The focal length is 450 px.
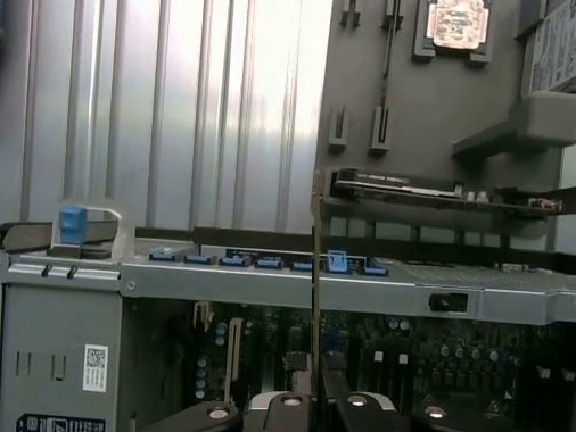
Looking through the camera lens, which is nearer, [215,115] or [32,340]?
[32,340]

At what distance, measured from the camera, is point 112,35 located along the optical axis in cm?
41.1

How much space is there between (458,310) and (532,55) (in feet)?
0.837

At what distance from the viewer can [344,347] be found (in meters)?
0.377

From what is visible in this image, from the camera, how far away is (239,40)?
0.405m

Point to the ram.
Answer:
[317, 288]

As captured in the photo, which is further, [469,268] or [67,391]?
[469,268]

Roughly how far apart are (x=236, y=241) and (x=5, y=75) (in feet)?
0.871

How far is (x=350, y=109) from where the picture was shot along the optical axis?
0.389m

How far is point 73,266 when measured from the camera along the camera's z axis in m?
0.240

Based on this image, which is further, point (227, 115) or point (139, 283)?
point (227, 115)

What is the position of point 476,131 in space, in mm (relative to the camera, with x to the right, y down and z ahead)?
(163, -73, 387)

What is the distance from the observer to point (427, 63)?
0.389m

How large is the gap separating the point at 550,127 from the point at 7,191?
439 millimetres

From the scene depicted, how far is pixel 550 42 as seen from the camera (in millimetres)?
339

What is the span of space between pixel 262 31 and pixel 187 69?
0.249 feet

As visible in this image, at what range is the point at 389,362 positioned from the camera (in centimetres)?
36.6

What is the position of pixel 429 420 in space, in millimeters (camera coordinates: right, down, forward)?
(31, 45, 96)
